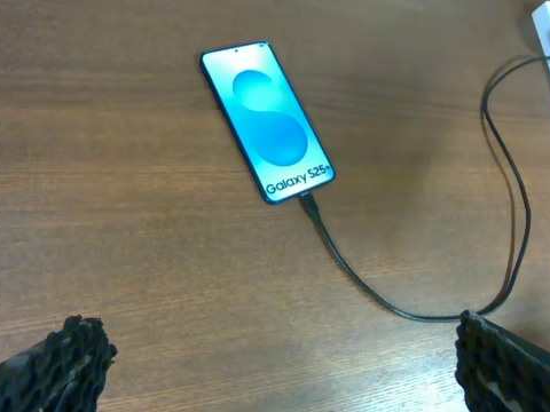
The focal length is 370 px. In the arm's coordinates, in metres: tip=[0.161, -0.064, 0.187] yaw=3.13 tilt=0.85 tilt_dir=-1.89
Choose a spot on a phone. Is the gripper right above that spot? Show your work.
Phone: at (279, 143)
Going straight down, the gripper lands at: (193, 338)
Offset right in the image: about 0.059 m
Offset up in the image: about 0.168 m
Image right, in the arm's axes = (cos(yaw), sin(yaw)) = (cos(3.13), sin(3.13)) = (-1.000, 0.012)
Image up, in the arm's axes = (-sin(yaw), cos(yaw)) = (-0.012, -1.000)
Move = offset right * image right + offset up * image up = 0.059 * (-1.000, 0.012) + 0.168 * (-0.012, -1.000) = (-0.061, -0.167) m
Target = tip + move = (0.161, -0.064) + (-0.061, -0.167) = (0.100, -0.231) m
Length of the move = sqrt((-0.061)^2 + (-0.167)^2) = 0.178 m
Lined up (within 0.02 m)? 0.178 >= 0.02, so no
